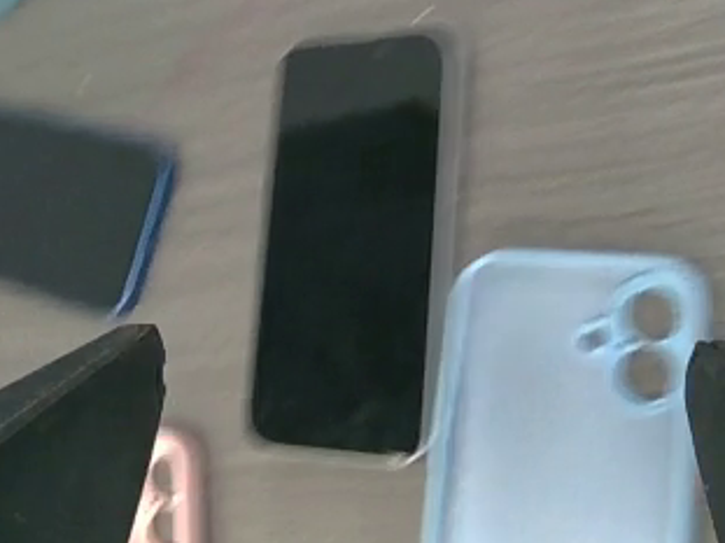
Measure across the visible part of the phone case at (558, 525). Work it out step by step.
Real size ≈ 7.9 cm
Opposite edges: (426, 512), (695, 539)
Apparent size = sqrt((695 - 426)^2 + (539 - 512)^2) = 270 px
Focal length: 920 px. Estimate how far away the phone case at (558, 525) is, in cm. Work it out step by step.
Distance = focal length * real size / apparent size = 920 * 7.9 / 270 = 26.9 cm
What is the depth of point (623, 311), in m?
0.272
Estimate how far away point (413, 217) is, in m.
0.300
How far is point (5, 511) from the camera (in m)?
0.097
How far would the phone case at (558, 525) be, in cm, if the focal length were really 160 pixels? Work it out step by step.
Distance = focal length * real size / apparent size = 160 * 7.9 / 270 = 4.7 cm
